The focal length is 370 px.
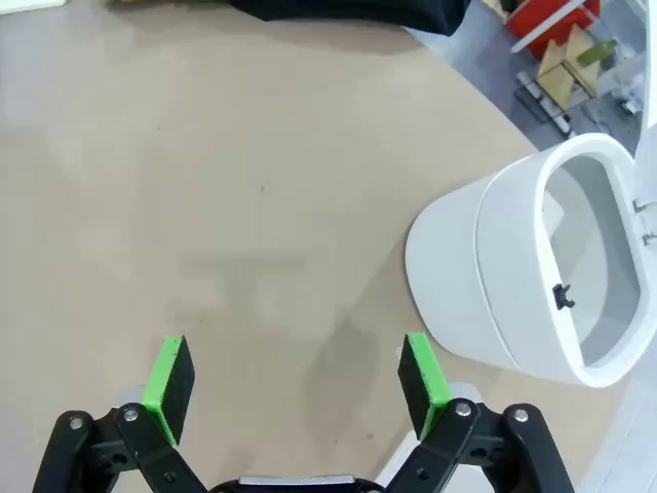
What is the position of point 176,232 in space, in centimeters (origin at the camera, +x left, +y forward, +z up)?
(10.2, 23.4, 1.5)

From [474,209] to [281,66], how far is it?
18.1 cm

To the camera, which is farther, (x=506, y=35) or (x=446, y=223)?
(x=506, y=35)

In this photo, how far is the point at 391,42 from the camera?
11.41 inches

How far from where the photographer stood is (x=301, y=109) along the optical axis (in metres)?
0.263

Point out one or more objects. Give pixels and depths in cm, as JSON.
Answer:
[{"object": "table", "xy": [258, 185], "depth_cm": 25.1}]

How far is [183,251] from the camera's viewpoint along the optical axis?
235mm

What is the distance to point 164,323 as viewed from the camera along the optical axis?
0.747ft

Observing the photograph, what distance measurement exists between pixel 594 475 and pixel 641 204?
1.173ft

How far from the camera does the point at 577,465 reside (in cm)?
30.8

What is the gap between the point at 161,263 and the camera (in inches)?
9.07

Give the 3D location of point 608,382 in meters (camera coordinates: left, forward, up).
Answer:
(-0.149, 0.152, -0.068)

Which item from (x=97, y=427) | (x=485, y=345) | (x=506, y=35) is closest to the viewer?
(x=97, y=427)

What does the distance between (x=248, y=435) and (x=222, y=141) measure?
206 mm

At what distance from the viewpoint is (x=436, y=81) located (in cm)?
29.7

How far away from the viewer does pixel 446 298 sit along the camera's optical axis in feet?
0.740

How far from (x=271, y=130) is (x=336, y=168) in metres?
0.054

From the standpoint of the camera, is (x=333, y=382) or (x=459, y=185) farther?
(x=459, y=185)
